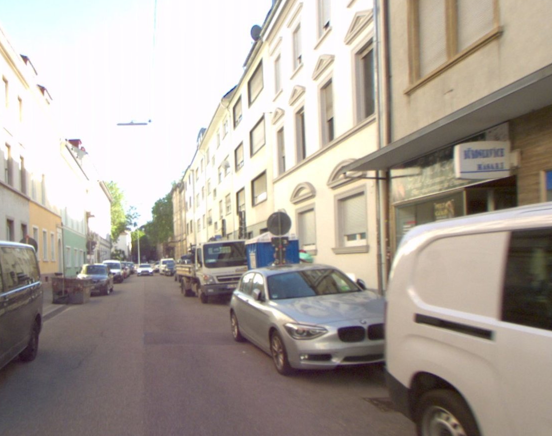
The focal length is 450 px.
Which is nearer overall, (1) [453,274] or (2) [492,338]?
(2) [492,338]

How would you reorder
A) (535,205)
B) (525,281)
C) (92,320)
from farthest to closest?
(92,320) > (535,205) > (525,281)

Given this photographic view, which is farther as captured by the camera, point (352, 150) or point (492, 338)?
point (352, 150)

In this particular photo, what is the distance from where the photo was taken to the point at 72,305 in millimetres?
16237

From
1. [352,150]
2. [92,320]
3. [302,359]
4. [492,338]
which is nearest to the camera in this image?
[492,338]

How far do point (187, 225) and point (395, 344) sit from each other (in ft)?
193

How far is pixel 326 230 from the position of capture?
16454 millimetres

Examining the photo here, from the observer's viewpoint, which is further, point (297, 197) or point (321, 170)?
point (297, 197)

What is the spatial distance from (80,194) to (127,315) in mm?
29595

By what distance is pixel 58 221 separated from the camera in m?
27.9

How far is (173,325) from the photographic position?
11378 mm

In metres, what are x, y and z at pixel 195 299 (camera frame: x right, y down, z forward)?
(-3.51, 3.44, 19.09)

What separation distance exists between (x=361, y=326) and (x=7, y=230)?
1644 cm

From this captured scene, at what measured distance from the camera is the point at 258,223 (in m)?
25.1

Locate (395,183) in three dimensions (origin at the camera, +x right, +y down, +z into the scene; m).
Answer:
(2.54, -0.74, 12.15)

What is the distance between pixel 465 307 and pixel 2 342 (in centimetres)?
468

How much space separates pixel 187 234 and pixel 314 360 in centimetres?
5689

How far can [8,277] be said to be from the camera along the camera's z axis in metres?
5.31

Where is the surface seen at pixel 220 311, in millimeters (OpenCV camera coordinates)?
(-1916, 3063, 14935)

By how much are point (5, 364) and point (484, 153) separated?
310 inches

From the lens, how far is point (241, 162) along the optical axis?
29.7 metres

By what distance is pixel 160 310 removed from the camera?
14.7 metres

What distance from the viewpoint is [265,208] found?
2387 cm
